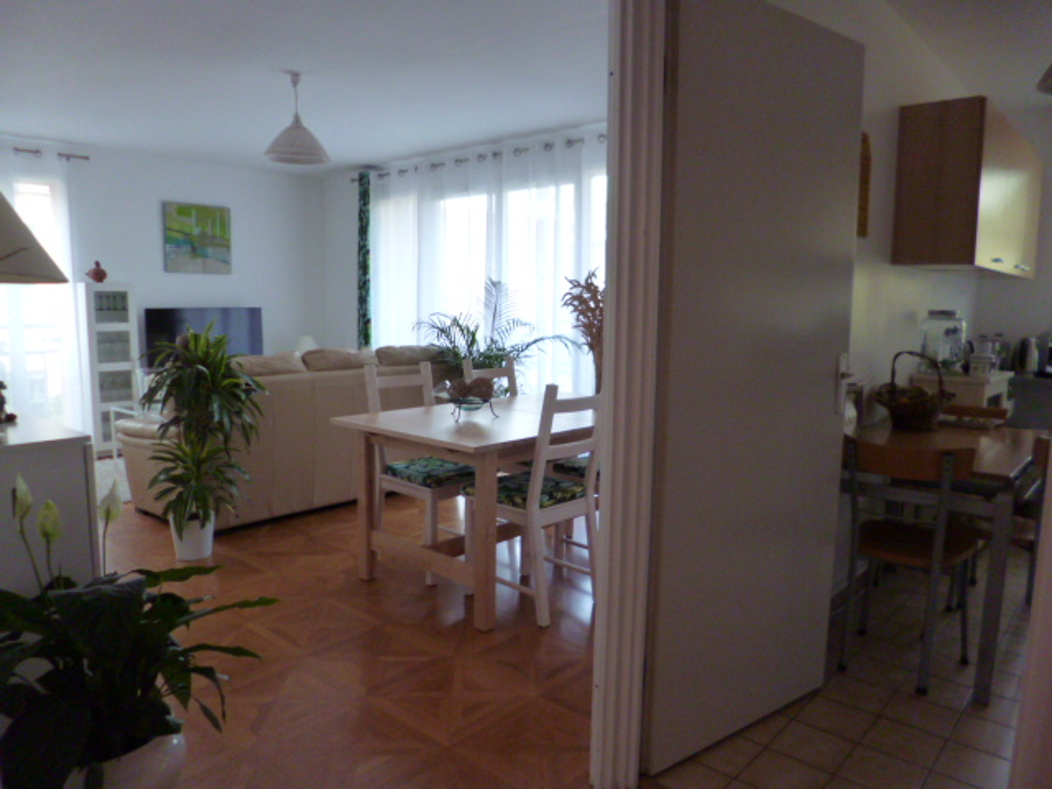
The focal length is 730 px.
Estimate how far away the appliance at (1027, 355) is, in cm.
418.5
